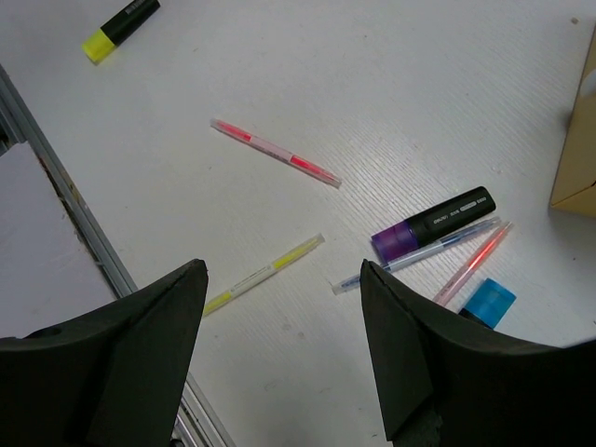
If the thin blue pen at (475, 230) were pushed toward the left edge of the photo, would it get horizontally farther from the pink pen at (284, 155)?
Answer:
no
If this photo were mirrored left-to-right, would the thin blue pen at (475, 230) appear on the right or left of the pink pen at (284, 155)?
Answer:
left
